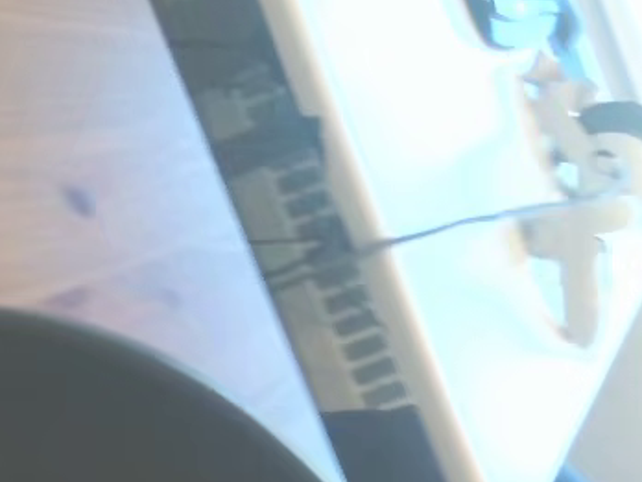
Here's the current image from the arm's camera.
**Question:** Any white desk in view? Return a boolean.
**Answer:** True

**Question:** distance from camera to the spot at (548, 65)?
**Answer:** Maybe 125.0 centimeters.

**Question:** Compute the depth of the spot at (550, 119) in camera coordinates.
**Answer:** That's 120.3 centimeters.

